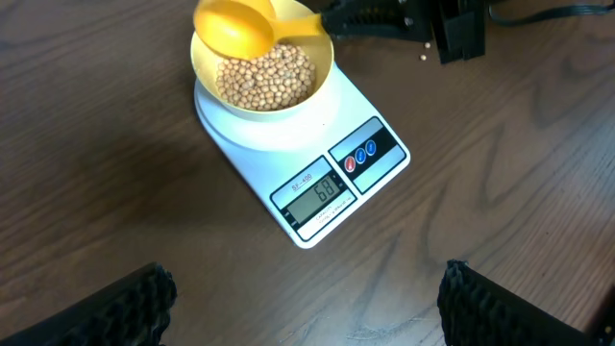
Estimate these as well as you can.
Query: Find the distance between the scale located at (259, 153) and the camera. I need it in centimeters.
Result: It's roughly 29.5 cm from the lens.
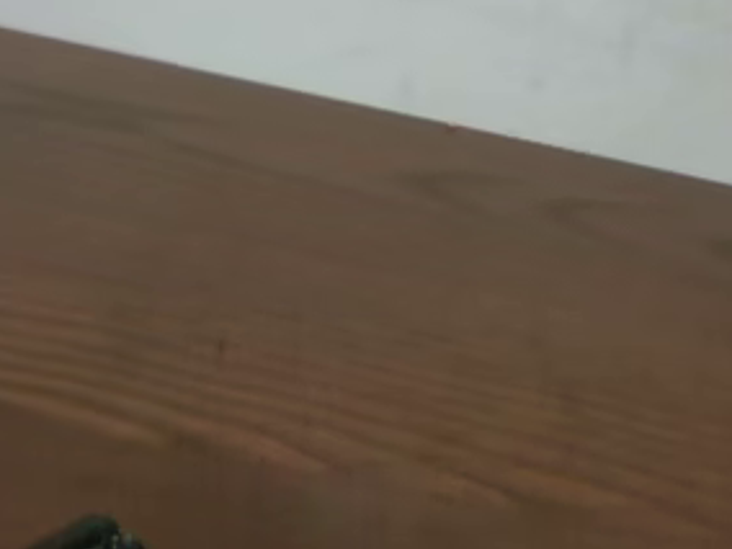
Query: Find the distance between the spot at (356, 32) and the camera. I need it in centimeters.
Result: It's roughly 58.6 cm from the lens.
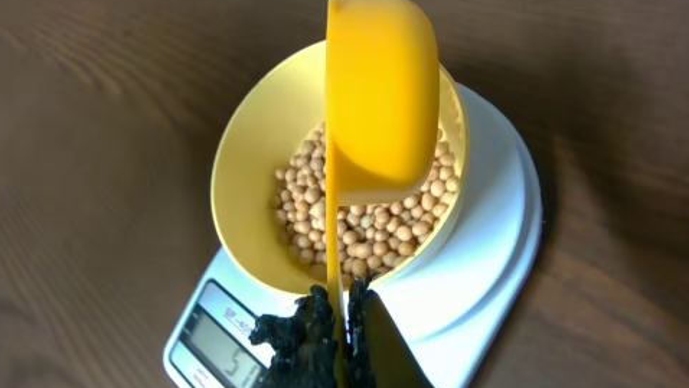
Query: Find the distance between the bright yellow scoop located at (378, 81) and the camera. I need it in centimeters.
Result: It's roughly 10.9 cm from the lens.
